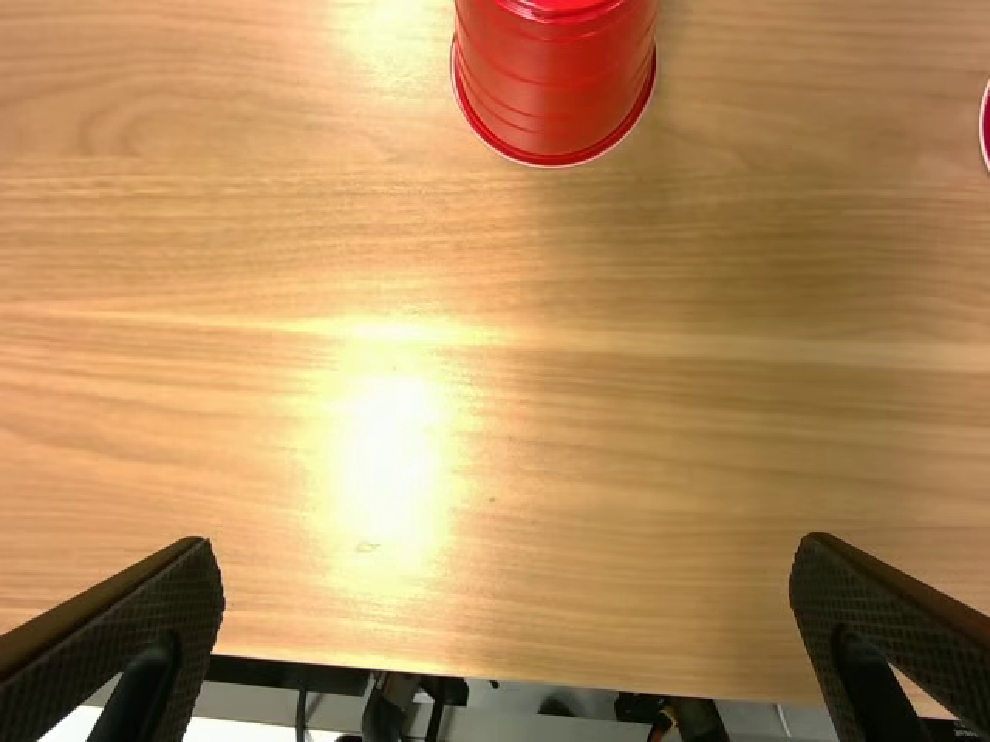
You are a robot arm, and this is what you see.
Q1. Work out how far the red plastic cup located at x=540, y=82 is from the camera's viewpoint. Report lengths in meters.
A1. 0.217 m.

